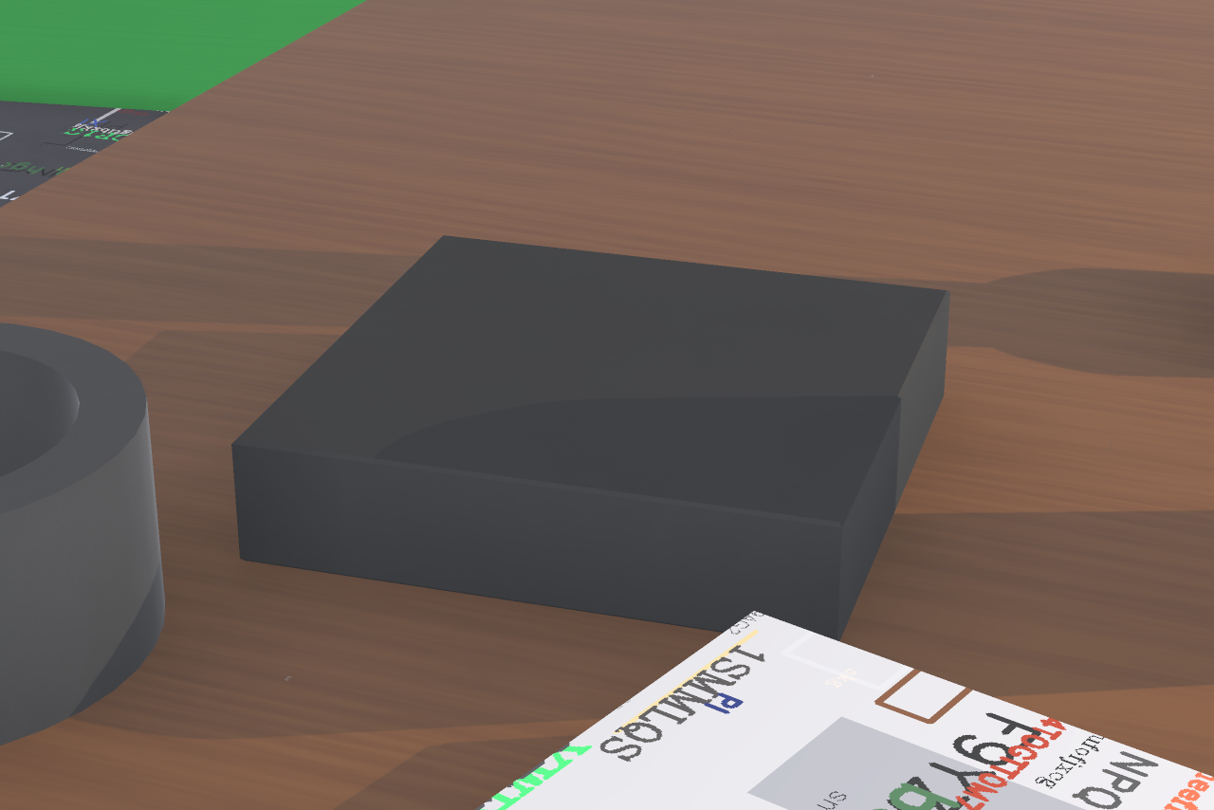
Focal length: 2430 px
- depth from camera for the box at column 603, row 435
- 20.4 in
- How far from the camera would you say the spot at pixel column 393, row 211 is?
- 28.6 in
- For my depth test, please say which of the spot at pixel column 219, row 591 and the spot at pixel column 48, row 106 is the farther object.
- The spot at pixel column 48, row 106
- Hey, which is nearer the camera, the spot at pixel column 947, row 303 or the spot at pixel column 1057, row 641?
- The spot at pixel column 1057, row 641
